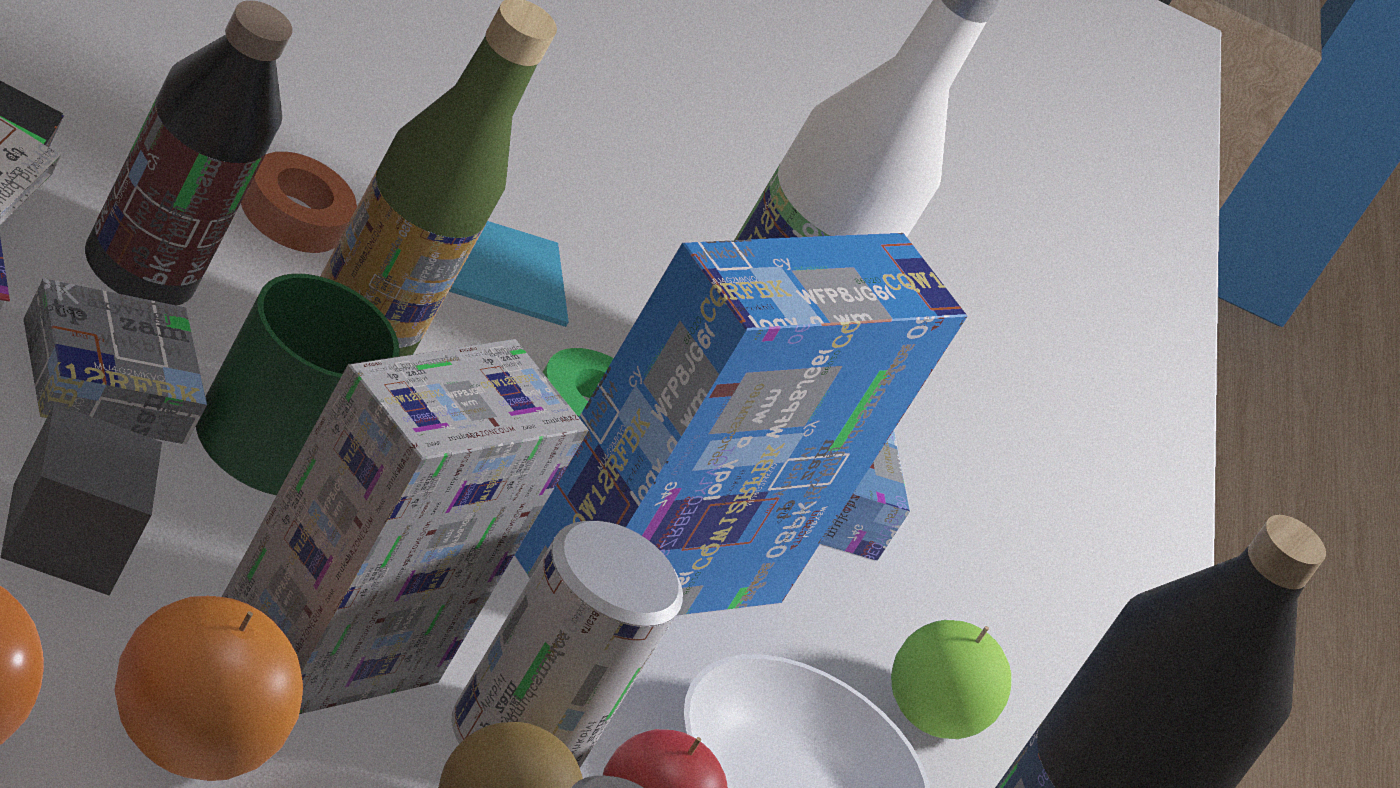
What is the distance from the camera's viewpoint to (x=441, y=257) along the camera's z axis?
7.096 ft

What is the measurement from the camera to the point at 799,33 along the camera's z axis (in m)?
2.694

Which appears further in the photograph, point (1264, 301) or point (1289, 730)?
point (1264, 301)

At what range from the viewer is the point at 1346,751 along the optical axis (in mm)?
4065

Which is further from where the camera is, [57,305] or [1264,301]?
[1264,301]

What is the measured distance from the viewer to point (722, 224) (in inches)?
98.22

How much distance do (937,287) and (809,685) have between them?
0.682ft

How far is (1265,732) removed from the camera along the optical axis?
1942 mm

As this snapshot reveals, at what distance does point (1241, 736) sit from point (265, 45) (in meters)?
0.581

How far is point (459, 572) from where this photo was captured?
201.7 cm

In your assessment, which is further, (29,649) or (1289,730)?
(1289,730)

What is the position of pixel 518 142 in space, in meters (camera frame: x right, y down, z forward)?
(-0.102, -0.141, 2.462)

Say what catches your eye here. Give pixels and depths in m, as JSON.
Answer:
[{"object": "bottle", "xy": [441, 180], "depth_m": 2.135}, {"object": "can", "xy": [575, 637], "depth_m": 1.995}]

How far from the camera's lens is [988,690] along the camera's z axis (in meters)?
2.199

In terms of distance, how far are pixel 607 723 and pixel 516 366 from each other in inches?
6.98

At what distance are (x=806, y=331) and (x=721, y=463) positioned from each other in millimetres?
88

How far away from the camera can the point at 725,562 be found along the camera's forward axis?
7.196 ft

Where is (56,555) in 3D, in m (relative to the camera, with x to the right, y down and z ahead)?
(-0.294, 0.074, 2.011)
